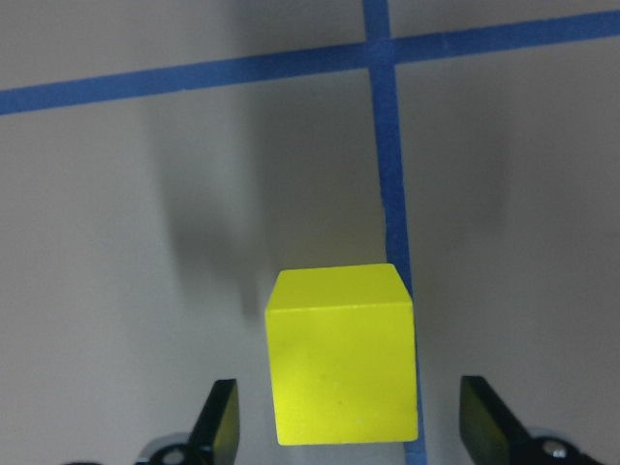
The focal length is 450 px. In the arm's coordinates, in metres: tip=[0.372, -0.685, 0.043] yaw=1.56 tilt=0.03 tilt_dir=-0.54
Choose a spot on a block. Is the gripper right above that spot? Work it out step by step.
Block: pixel (339, 322)
Going straight down, the gripper lands at: (347, 395)
Offset right in the image ~ -0.003 m
Offset up in the image ~ 0.030 m
Image right, in the arm's axes = (cos(yaw), sin(yaw)) = (cos(1.56), sin(1.56)) = (0.011, 1.000)
Image up, in the arm's axes = (-sin(yaw), cos(yaw)) = (-1.000, 0.011)
Move = offset right * image right + offset up * image up = -0.003 * (0.011, 1.000) + 0.030 * (-1.000, 0.011) = (-0.030, -0.003) m
Goal = tip + move = (0.372, -0.685) + (-0.030, -0.003) = (0.342, -0.688) m
Distance to move = sqrt((-0.030)**2 + (-0.003)**2) = 0.030 m
Lined up (within 0.02 m)? 0.030 >= 0.02, so no
